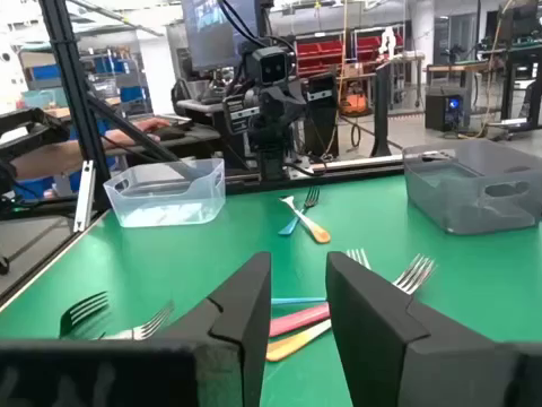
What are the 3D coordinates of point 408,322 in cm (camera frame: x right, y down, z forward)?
(2.4, 2.1, 6.5)

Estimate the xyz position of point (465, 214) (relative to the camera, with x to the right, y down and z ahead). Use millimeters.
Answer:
(259, 14, 488)

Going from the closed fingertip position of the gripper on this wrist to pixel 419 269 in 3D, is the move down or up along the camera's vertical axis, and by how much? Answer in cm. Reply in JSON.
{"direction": "down", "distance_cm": 5.7}

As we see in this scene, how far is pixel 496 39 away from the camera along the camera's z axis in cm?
399.3

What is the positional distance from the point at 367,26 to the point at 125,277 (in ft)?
14.22

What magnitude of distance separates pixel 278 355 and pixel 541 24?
503.1 centimetres

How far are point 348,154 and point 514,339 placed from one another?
13.023 ft

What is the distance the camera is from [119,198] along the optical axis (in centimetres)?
63.7

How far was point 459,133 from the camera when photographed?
14.345 ft

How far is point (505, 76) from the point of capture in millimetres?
4111

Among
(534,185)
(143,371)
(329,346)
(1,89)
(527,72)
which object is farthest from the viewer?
(527,72)

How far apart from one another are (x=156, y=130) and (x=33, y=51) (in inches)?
99.29

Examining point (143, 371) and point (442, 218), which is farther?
point (442, 218)

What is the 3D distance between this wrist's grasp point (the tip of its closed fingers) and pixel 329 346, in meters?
0.25

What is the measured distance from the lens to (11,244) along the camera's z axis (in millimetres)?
663

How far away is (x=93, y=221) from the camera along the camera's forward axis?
2.334 feet

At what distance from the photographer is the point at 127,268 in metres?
0.51

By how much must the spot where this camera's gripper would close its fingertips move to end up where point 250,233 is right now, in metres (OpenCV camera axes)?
(-0.042, 0.028, 0.465)

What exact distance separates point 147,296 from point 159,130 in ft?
2.75

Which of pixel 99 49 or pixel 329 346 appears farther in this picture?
pixel 99 49

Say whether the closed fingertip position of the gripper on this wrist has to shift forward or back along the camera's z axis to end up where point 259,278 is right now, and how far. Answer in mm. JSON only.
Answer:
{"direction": "back", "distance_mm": 25}

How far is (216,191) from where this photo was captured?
2.167 ft

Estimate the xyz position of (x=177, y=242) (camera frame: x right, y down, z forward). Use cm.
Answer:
(-14.6, 6.1, 57.1)

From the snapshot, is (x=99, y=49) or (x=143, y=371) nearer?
(x=143, y=371)

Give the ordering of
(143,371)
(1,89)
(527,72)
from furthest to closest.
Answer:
(527,72) > (1,89) > (143,371)

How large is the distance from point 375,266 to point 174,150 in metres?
0.86

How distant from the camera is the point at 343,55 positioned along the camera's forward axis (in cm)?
391.5
